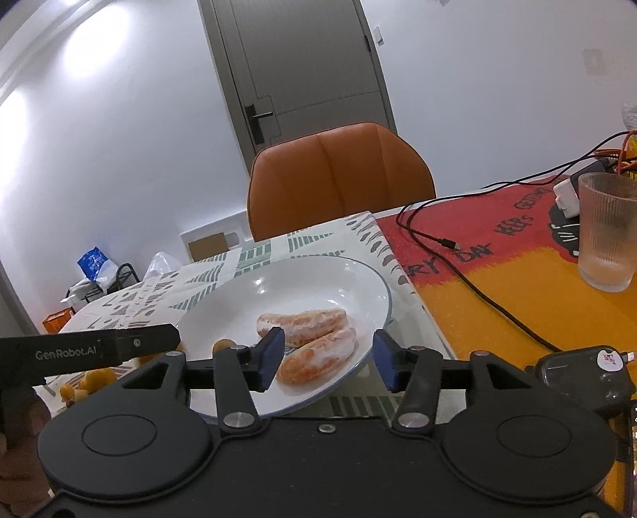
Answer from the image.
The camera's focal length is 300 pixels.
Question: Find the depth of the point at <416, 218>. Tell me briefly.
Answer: The point at <416, 218> is at a depth of 45.7 cm.

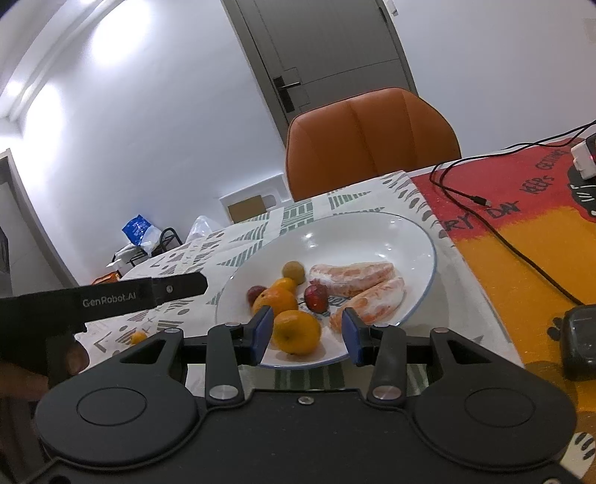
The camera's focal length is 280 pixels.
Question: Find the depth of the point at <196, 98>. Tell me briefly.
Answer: The point at <196, 98> is at a depth of 146.9 cm.

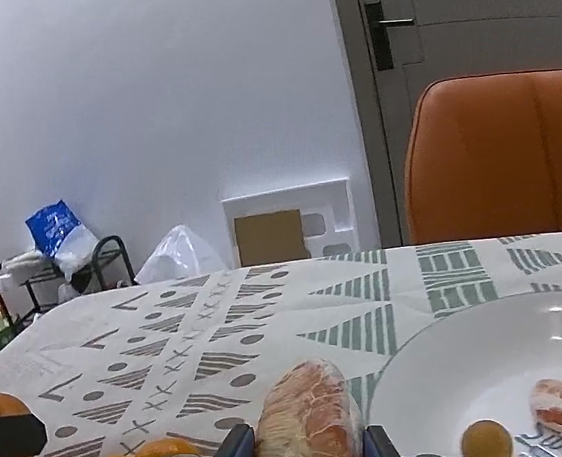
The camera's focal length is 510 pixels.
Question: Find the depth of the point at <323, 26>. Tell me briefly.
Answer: The point at <323, 26> is at a depth of 157.5 cm.

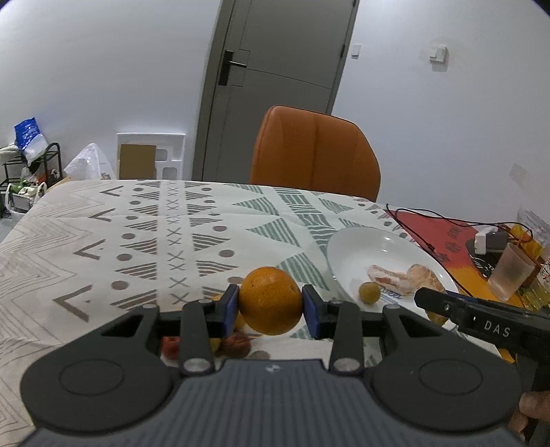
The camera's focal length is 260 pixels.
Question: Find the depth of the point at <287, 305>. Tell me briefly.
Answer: The point at <287, 305> is at a depth of 12.2 cm.

